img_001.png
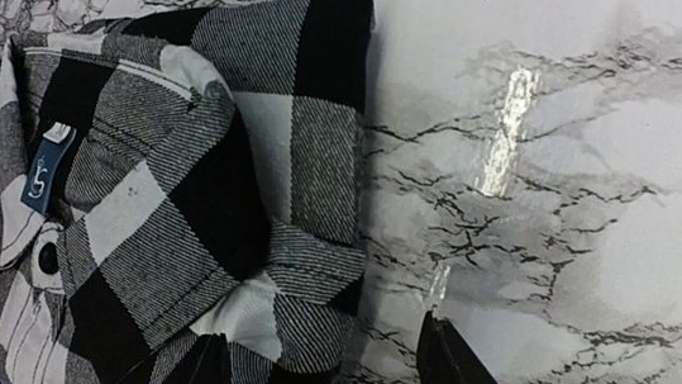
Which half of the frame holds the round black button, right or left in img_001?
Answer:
left
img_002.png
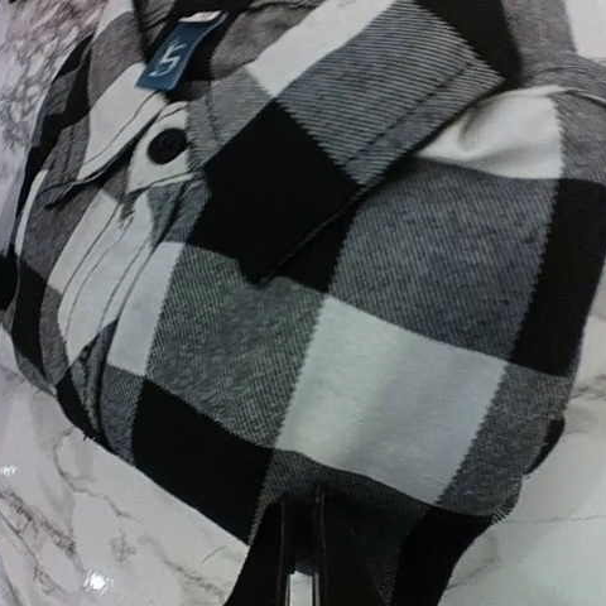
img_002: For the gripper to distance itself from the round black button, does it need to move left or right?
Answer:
right
